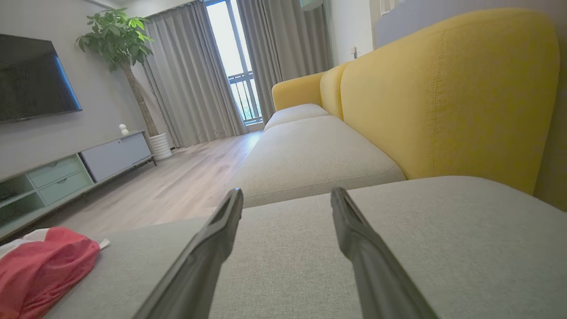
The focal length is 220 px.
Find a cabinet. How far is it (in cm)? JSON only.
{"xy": [88, 164], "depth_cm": 196.9}
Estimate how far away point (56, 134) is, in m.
2.063
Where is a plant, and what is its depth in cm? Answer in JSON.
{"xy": [115, 40], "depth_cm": 252.7}
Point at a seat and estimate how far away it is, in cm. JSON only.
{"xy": [288, 266], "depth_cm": 28.6}
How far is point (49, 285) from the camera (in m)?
0.308
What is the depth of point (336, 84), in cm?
155.7
